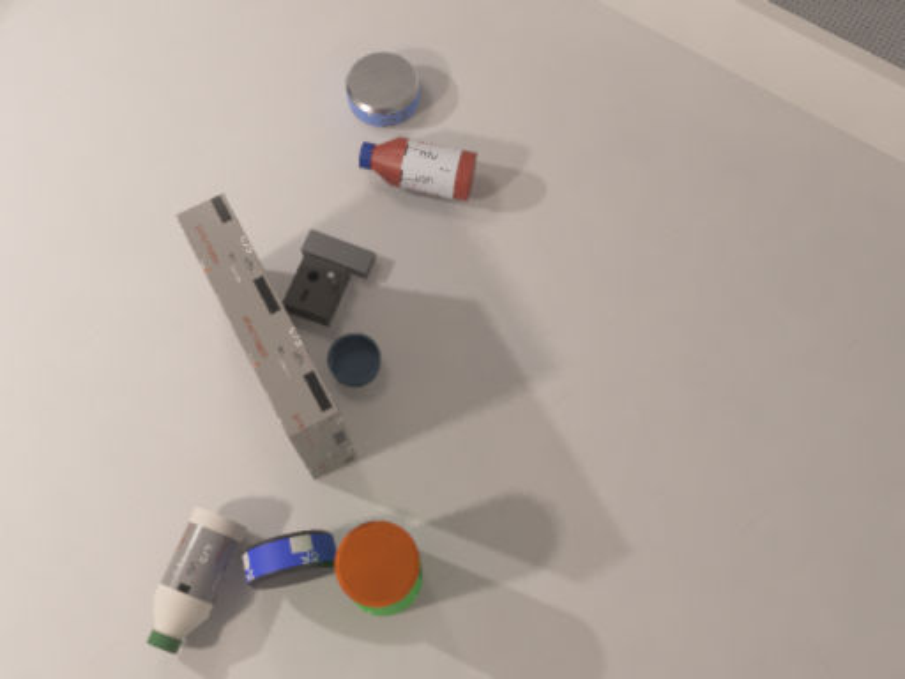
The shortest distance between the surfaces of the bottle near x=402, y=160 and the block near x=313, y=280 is 4 in.
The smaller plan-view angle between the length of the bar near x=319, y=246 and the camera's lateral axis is 22°.
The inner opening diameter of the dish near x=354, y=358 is 2 in.
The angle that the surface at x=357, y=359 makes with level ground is 0°.
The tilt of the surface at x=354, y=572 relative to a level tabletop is 0°.
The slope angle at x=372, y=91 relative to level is 0°.
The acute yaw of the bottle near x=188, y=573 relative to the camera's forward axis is 19°.
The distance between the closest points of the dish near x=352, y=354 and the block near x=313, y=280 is 1 in.
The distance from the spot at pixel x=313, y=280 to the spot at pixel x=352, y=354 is 4 in.
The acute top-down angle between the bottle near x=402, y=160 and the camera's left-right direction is 13°.
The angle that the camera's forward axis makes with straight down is 21°.
